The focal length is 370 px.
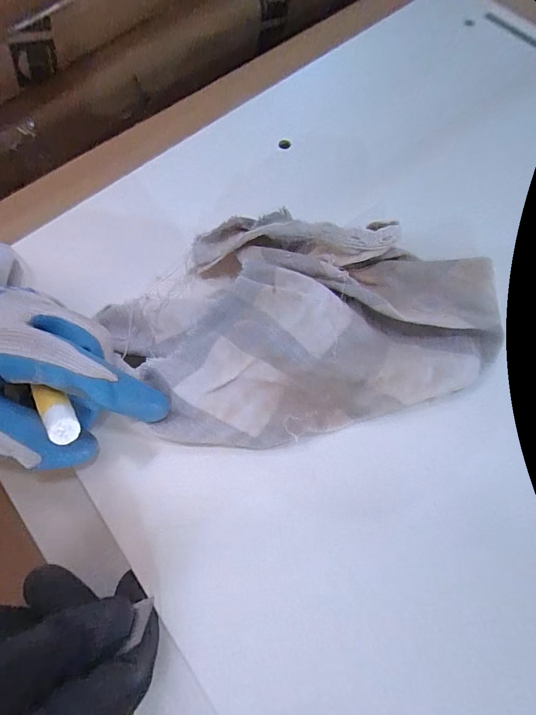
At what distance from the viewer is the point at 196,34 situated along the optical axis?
17.06 inches

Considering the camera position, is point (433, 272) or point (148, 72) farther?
point (148, 72)

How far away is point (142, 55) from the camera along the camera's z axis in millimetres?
423

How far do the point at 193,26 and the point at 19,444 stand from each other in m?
0.50

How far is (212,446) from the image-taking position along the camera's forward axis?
0.669ft

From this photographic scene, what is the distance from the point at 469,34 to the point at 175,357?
1.263ft

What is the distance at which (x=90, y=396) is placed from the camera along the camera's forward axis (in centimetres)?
17.1

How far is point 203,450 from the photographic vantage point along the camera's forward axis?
204 millimetres

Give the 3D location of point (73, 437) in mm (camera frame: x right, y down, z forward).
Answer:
(-84, 34, 159)

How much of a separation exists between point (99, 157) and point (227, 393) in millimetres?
270

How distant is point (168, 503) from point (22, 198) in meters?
0.29

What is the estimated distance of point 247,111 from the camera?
0.31m

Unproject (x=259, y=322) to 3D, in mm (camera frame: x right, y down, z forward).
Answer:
(-5, -19, 200)

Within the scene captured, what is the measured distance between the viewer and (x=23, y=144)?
15.54 inches

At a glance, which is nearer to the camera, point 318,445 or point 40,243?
point 318,445

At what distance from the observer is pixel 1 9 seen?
1.012 feet

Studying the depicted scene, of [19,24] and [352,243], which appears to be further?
[19,24]

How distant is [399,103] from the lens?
311mm

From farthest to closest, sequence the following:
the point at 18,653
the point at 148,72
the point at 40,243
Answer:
the point at 148,72 → the point at 40,243 → the point at 18,653

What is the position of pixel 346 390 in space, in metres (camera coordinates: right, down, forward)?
(0.042, 0.018, 0.197)

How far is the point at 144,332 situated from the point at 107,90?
36.3 centimetres

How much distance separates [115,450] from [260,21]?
0.56 metres

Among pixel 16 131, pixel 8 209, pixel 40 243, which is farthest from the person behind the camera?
pixel 16 131
